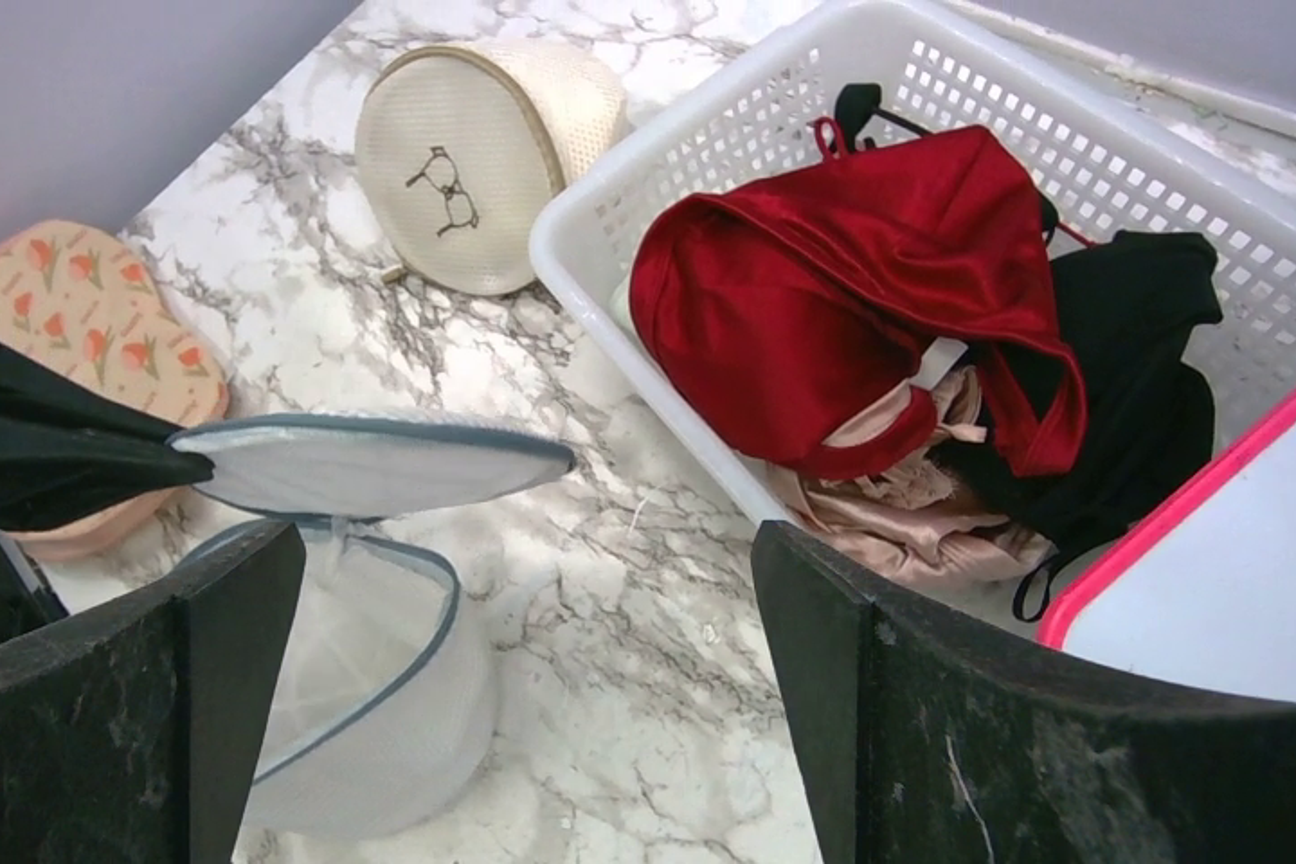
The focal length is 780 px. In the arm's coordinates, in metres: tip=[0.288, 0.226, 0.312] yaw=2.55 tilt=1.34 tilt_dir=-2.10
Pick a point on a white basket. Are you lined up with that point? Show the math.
White basket: pixel (1127, 179)
Where the gripper would land if lowered straight down: (683, 713)
Gap right in the picture ≈ 0.243 m
Gap up in the picture ≈ 0.225 m
Picture right, in the arm's axes = (cos(yaw), sin(yaw)) = (cos(2.55), sin(2.55)) = (-0.830, 0.558)
Picture up, in the arm's axes = (-sin(yaw), cos(yaw)) = (-0.558, -0.830)
Move = gap right * picture right + gap up * picture up = 0.243 * (-0.830, 0.558) + 0.225 * (-0.558, -0.830) = (-0.327, -0.051) m
Goal = tip + move = (0.288, 0.226) + (-0.327, -0.051) = (-0.039, 0.175) m
Length of the move = sqrt((-0.327)^2 + (-0.051)^2) = 0.331 m
Lined up (within 0.02 m)? 0.331 >= 0.02, so no
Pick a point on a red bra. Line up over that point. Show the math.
Red bra: pixel (863, 256)
Where the gripper would land if lowered straight down: (683, 713)
Gap right in the picture ≈ 0.108 m
Gap up in the picture ≈ 0.175 m
Picture right, in the arm's axes = (cos(yaw), sin(yaw)) = (cos(2.55), sin(2.55)) = (-0.830, 0.558)
Picture up, in the arm's axes = (-sin(yaw), cos(yaw)) = (-0.558, -0.830)
Move = gap right * picture right + gap up * picture up = 0.108 * (-0.830, 0.558) + 0.175 * (-0.558, -0.830) = (-0.187, -0.085) m
Goal = tip + move = (0.288, 0.226) + (-0.187, -0.085) = (0.101, 0.141) m
Length of the move = sqrt((-0.187)^2 + (-0.085)^2) = 0.205 m
Already lined up (within 0.02 m)? 0.205 >= 0.02, so no
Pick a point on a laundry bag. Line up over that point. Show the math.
Laundry bag: pixel (492, 121)
Where the gripper would land if lowered straight down: (683, 713)
Gap right in the picture ≈ -0.077 m
Gap up in the picture ≈ 0.331 m
Picture right, in the arm's axes = (cos(yaw), sin(yaw)) = (cos(2.55), sin(2.55)) = (-0.830, 0.558)
Picture up, in the arm's axes = (-sin(yaw), cos(yaw)) = (-0.558, -0.830)
Move = gap right * picture right + gap up * picture up = -0.077 * (-0.830, 0.558) + 0.331 * (-0.558, -0.830) = (-0.121, -0.318) m
Goal = tip + move = (0.288, 0.226) + (-0.121, -0.318) = (0.167, -0.092) m
Length of the move = sqrt((-0.121)^2 + (-0.318)^2) = 0.340 m
Already lined up (within 0.02 m)? 0.340 >= 0.02, so no
